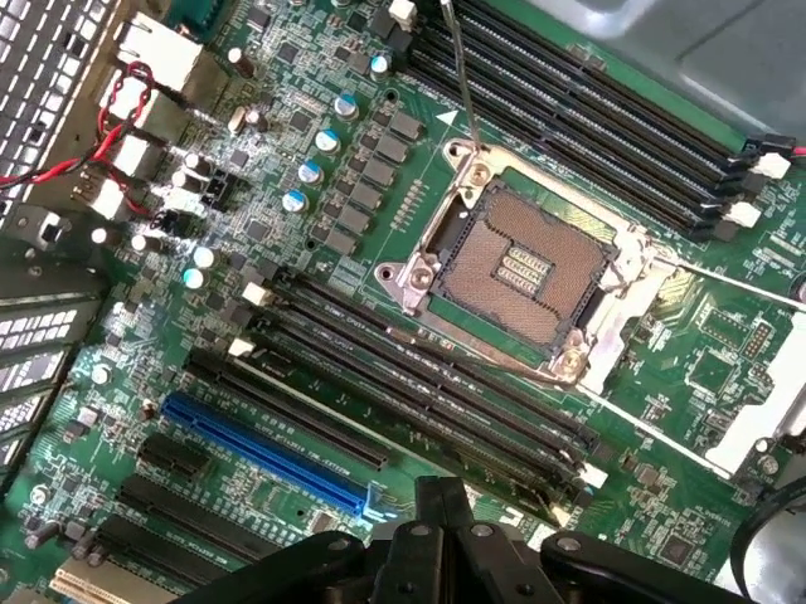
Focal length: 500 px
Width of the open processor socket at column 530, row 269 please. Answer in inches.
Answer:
About 3.4 inches.
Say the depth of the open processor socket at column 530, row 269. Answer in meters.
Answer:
It's 0.203 meters away.
